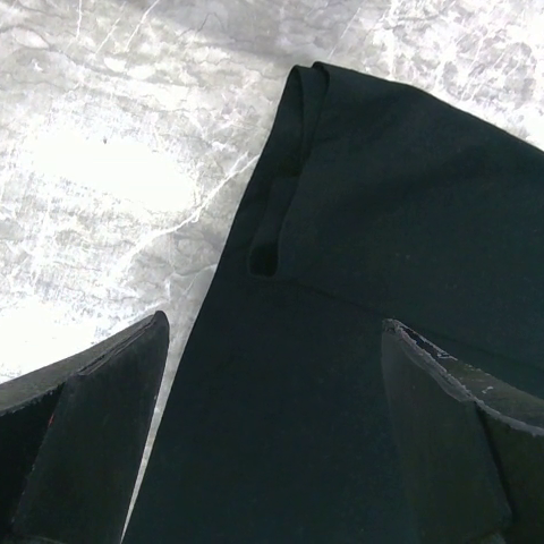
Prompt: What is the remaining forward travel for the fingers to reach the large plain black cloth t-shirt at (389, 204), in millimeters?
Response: approximately 123 mm

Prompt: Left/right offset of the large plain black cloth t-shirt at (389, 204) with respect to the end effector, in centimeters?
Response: right by 6.4 cm

